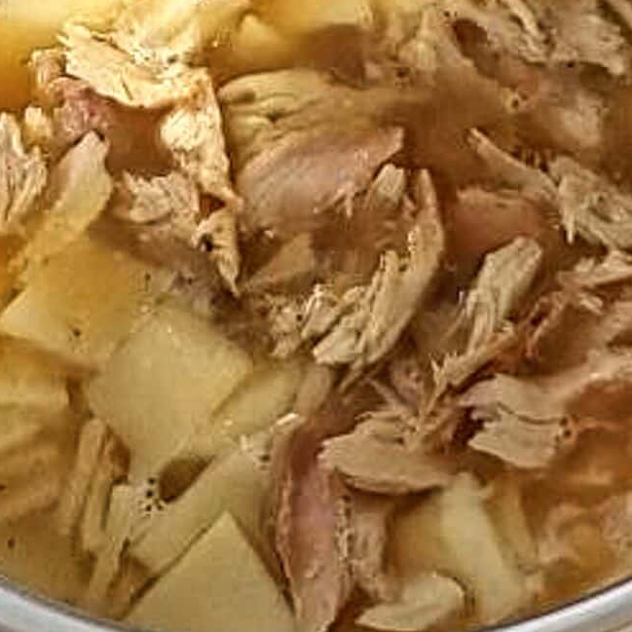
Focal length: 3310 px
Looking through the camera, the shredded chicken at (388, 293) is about 67.8 centimeters away.
